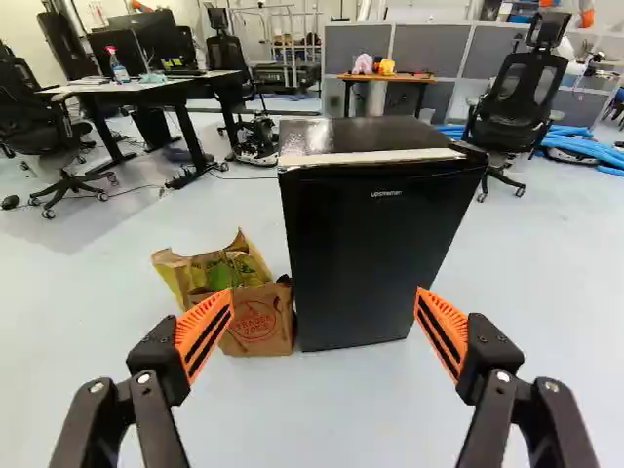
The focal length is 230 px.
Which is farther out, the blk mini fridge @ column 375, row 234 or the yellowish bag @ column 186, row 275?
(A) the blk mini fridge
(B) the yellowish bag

B

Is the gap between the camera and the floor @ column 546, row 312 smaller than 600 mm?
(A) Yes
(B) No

B

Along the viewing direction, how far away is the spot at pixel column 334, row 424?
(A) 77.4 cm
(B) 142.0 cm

A

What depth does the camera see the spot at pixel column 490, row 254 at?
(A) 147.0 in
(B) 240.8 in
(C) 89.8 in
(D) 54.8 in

D

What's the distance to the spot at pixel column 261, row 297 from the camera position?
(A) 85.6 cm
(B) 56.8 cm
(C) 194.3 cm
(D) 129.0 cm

A

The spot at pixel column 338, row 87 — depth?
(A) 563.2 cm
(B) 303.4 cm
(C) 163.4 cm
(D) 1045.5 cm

B

